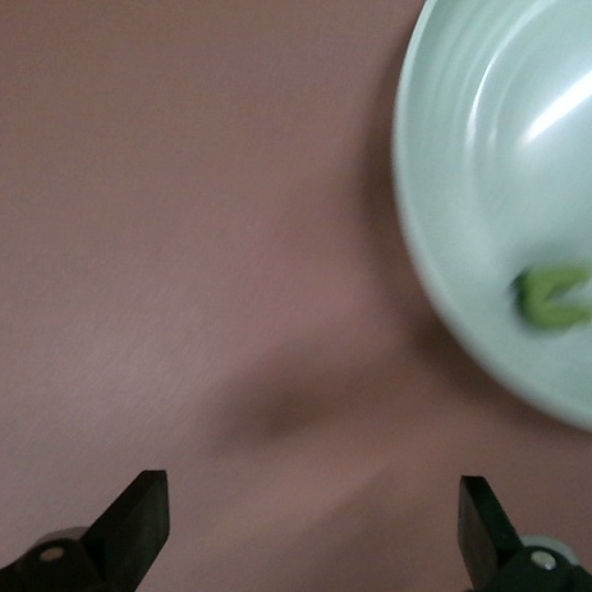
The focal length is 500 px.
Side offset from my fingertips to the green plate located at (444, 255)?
Around 1.8 inches to the right.
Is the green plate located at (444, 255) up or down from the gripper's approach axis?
It's up.
